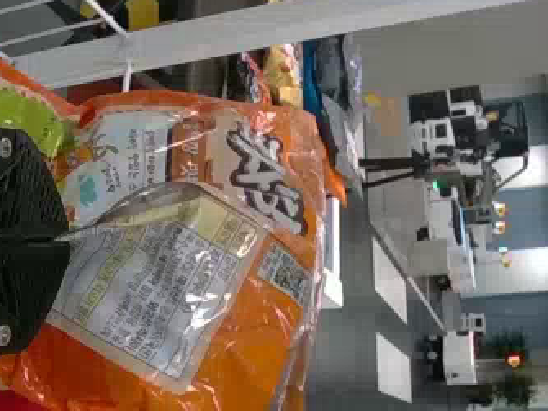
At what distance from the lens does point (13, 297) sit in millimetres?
157

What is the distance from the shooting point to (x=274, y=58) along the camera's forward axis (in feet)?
4.34

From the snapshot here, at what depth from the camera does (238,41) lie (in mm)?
317

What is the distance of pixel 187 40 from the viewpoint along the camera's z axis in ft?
1.06

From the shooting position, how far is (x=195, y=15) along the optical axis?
1130 millimetres

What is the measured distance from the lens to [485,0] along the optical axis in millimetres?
280

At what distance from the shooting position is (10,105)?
9.53 inches

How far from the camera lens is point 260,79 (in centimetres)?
126.0

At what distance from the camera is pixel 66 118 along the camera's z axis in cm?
24.9
